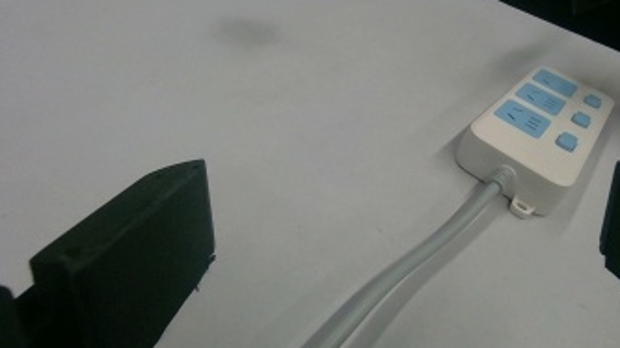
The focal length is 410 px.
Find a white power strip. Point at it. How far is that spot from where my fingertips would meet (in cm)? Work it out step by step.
Where the fingertips would meet: at (403, 174), depth: about 11.4 cm
White power strip: at (535, 134), depth: about 26.8 cm
Forward = object depth - fingertip depth = 26.8 - 11.4 = 15.4 cm
Right of the fingertips: about 10.1 cm
Down from the fingertips: about -1.6 cm
Total distance = sqrt(forward^2 + right^2 + down^2) = sqrt(15.4^2 + 10.1^2 + (-1.6)^2) = 18.5 cm
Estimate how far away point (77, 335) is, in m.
0.054
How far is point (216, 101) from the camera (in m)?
0.269
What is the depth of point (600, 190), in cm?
28.9
